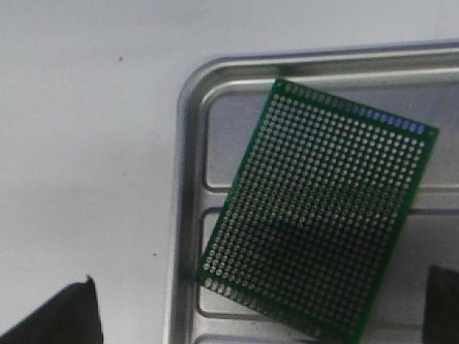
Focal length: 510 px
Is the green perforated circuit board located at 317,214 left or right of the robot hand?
Right

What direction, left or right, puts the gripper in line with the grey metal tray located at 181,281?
Left

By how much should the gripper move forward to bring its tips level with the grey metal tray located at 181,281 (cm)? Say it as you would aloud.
Six centimetres

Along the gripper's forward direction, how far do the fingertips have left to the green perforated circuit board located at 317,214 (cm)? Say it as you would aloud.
Six centimetres

